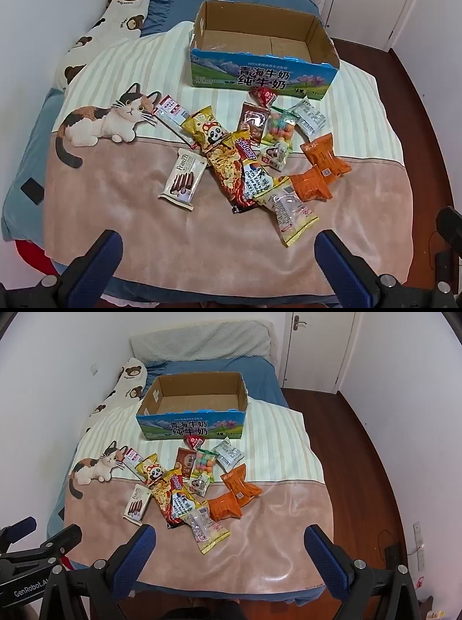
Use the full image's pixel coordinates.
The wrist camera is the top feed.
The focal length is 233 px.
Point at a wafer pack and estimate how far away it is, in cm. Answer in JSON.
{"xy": [183, 180], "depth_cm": 46.9}
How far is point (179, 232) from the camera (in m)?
0.44
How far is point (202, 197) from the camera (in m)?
0.47
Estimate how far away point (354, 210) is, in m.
0.44
